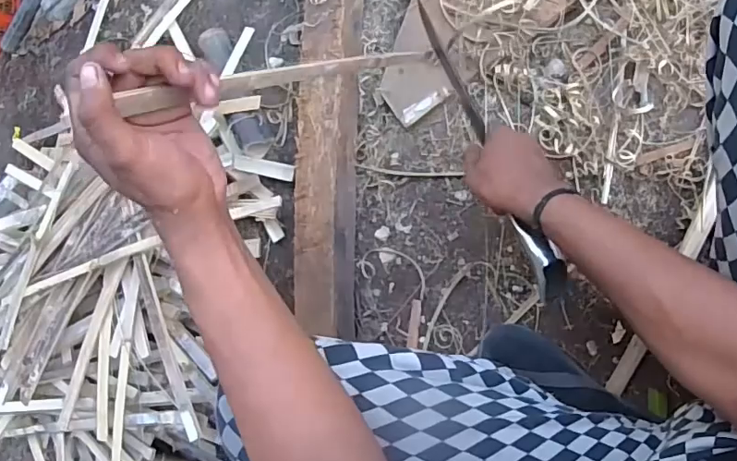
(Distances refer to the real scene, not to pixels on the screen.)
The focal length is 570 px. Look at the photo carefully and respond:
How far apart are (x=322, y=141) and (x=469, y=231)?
220mm

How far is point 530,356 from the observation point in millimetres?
641

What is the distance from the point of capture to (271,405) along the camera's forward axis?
1.097ft

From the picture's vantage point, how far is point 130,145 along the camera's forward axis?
0.292 m

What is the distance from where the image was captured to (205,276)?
33.1 cm

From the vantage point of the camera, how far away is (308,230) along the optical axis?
2.402 ft

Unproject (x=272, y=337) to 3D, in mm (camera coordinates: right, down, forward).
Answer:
(-60, 65, 346)

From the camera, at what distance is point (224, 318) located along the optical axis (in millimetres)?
334

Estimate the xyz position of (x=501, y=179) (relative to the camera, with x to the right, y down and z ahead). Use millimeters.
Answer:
(117, -46, 492)

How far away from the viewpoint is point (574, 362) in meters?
0.630

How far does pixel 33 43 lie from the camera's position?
116.9 centimetres

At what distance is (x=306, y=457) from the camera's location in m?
0.330

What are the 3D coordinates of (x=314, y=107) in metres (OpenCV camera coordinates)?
(-0.073, -0.163, 0.739)

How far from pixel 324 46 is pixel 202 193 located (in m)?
0.466
